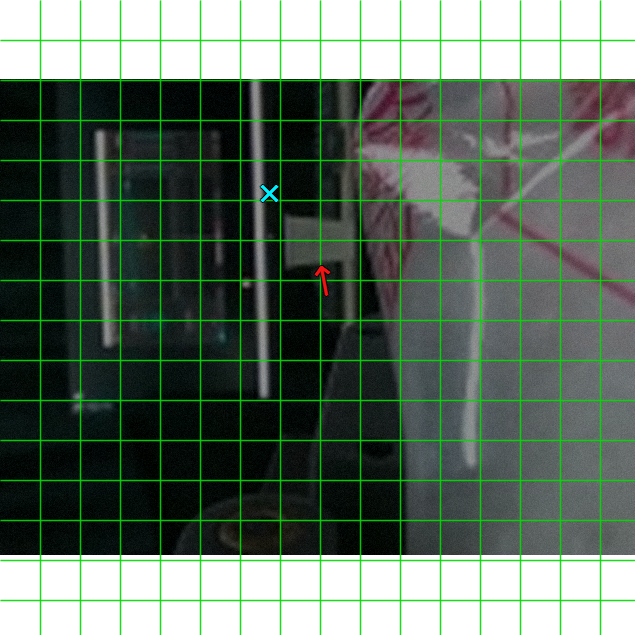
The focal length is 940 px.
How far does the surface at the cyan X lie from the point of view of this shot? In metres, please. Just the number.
1.6

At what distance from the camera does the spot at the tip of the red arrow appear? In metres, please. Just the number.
1.5

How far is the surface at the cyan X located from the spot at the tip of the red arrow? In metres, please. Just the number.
0.2

